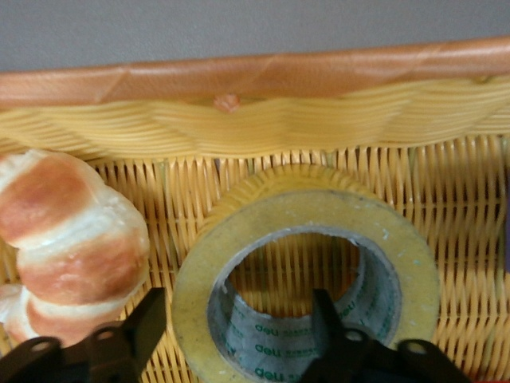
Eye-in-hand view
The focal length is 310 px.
Q1. Wedging a spacer between the croissant and the tape, should it be placed just right or left of the croissant in the image?
A) left B) right
A1. B

Q2. If a marble started at the croissant and rolled straight toward the left edge of the photo, would it cross the photo's centre line?
A) yes B) no
A2. B

